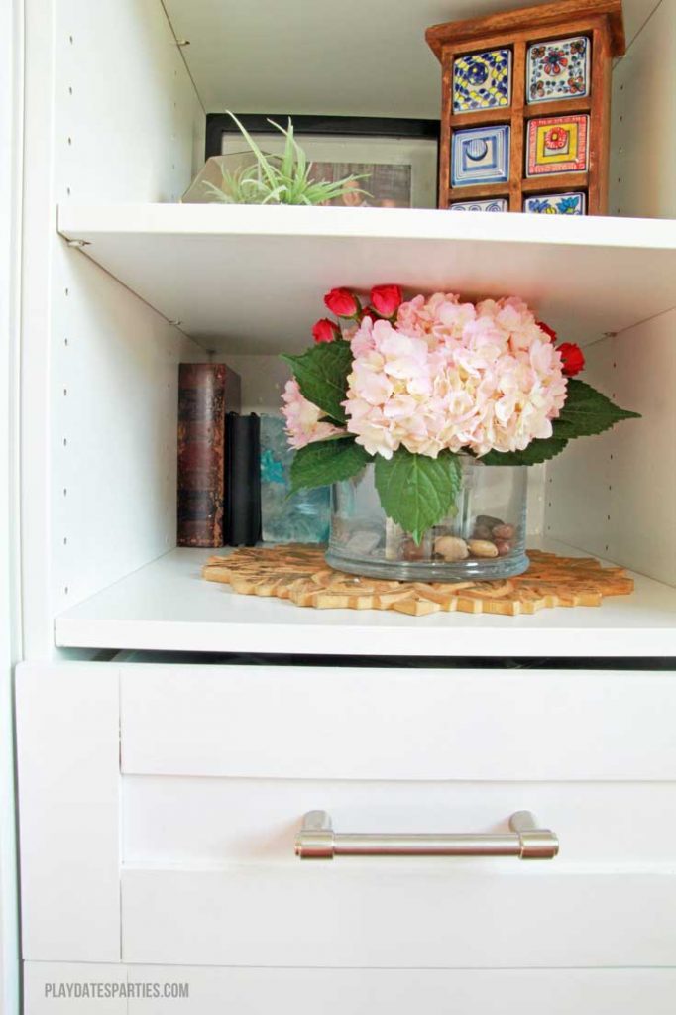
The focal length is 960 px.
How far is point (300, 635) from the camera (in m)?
0.67
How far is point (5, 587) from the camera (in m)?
0.66
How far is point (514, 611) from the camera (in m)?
0.72
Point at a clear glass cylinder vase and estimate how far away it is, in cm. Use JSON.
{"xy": [448, 541], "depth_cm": 79.6}
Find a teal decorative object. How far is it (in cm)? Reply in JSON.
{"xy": [278, 489], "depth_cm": 102.5}
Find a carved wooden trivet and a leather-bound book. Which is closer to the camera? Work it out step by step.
Carved wooden trivet: pixel (415, 596), depth ≈ 73.9 cm
Leather-bound book: pixel (204, 451), depth ≈ 98.4 cm
Comparison: 73.9 < 98.4
Answer: carved wooden trivet
